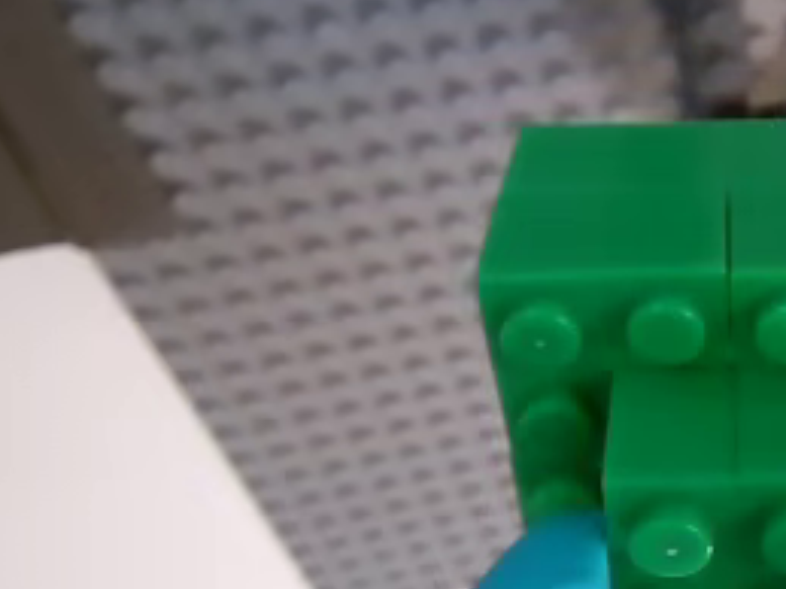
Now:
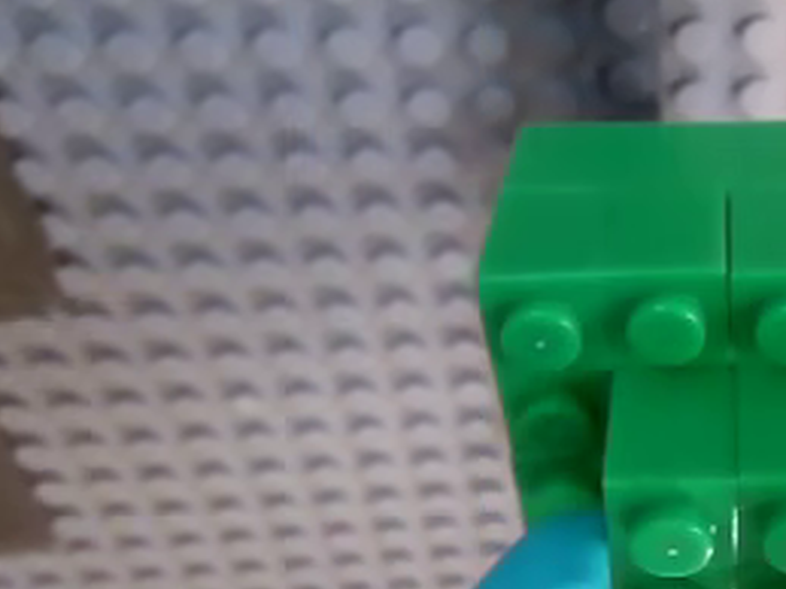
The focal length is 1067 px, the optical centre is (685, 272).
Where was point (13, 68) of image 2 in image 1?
out of view
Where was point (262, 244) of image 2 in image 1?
out of view
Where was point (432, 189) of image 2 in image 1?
out of view
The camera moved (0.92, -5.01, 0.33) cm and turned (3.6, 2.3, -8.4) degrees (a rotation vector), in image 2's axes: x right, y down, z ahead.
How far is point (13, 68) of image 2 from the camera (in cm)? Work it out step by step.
Match in image 1: out of view, so can't triangulate
Depth ≈ 11.8 cm
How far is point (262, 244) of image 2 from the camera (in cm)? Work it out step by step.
Match in image 1: out of view, so can't triangulate
Depth ≈ 13.4 cm
